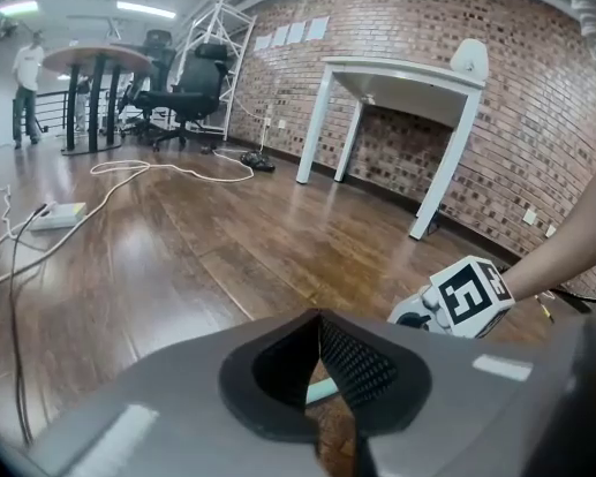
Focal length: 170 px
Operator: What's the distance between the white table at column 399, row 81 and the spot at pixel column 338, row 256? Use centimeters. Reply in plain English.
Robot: A string stretched from the white table at column 399, row 81 to the spot at pixel column 338, row 256 would measure 86.3 centimetres.
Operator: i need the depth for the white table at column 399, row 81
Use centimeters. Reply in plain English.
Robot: The camera is separated from the white table at column 399, row 81 by 53.9 centimetres.
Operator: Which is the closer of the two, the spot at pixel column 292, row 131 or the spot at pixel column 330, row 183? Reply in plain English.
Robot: Looking at the spot at pixel column 292, row 131 and the spot at pixel column 330, row 183, what sits nearer the lens is the spot at pixel column 330, row 183.
